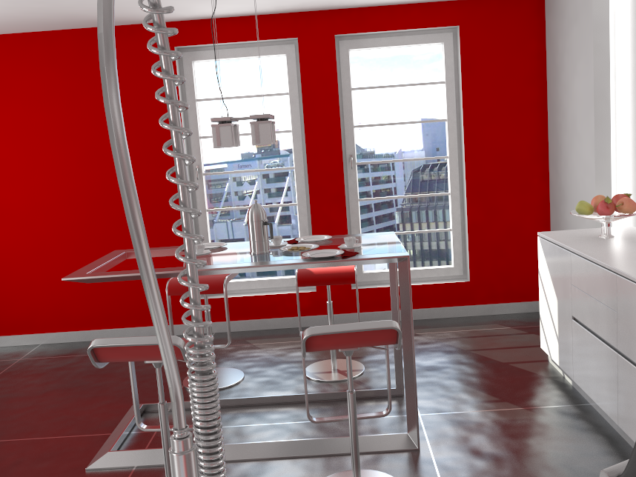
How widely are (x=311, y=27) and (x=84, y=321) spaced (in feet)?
10.3

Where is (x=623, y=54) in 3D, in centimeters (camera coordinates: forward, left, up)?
(436, -204, 123)

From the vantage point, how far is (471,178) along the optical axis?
542 cm

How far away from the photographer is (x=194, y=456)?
649 millimetres

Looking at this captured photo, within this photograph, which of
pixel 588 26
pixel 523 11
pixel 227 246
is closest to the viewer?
pixel 227 246

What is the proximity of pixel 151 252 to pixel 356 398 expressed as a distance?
1517mm

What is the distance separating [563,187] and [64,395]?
3940 millimetres

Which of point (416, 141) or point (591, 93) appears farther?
point (416, 141)

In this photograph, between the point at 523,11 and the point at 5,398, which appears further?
the point at 523,11

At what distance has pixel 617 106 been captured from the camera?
4.50 metres

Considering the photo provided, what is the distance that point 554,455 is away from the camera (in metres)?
3.17

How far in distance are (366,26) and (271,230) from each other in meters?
2.50

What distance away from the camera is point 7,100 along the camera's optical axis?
5394 mm

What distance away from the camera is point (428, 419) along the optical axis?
144 inches

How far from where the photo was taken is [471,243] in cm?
550

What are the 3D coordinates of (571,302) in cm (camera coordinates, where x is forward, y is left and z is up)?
(374, -145, -36)

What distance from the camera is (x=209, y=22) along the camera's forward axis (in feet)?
17.3

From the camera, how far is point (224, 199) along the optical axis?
221 inches

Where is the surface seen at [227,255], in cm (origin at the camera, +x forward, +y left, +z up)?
(353, 48, -9)

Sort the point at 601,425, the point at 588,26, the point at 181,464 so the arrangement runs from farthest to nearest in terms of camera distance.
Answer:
the point at 588,26
the point at 601,425
the point at 181,464

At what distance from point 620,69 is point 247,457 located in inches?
136

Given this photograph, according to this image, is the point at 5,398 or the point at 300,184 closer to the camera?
the point at 5,398

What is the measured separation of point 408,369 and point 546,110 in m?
2.99
